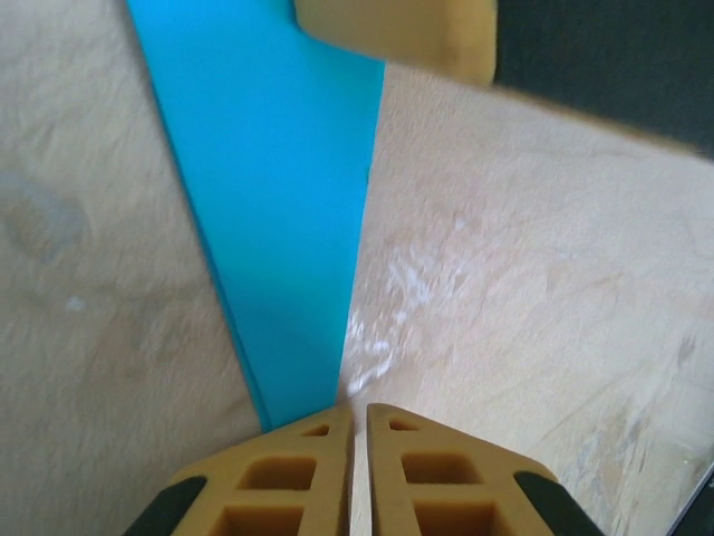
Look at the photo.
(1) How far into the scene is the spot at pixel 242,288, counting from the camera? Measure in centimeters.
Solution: 7.4 centimeters.
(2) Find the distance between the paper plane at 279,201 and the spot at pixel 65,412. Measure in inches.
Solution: 1.8 inches.
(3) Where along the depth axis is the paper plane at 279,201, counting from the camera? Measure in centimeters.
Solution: 7.6 centimeters.
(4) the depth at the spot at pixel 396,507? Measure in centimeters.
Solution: 5.6 centimeters.
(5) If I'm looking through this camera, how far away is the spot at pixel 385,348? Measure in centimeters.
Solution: 9.8 centimeters.
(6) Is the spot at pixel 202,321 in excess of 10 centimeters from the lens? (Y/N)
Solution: N.
